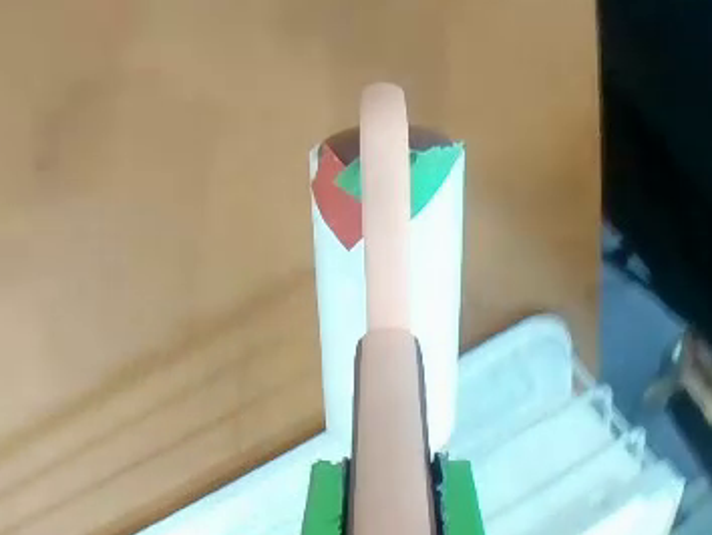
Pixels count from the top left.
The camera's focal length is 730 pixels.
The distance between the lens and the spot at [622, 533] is 15 in.
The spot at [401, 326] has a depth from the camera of 7 in.
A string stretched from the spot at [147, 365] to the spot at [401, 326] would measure 8 in.
